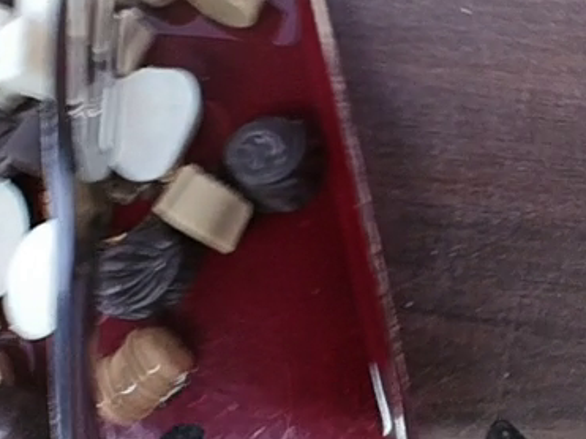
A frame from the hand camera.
> Estimate, in the real 3D scene, the distance from the spot at pixel (340, 223) to the spot at pixel (163, 327).
6.4 cm
> How far away does the spot at pixel (351, 108) sit from the point where this was shot?
16.1 cm
> Report the point-to-point distance between the spot at pixel (558, 289) and the spot at pixel (351, 108).
8.4 cm
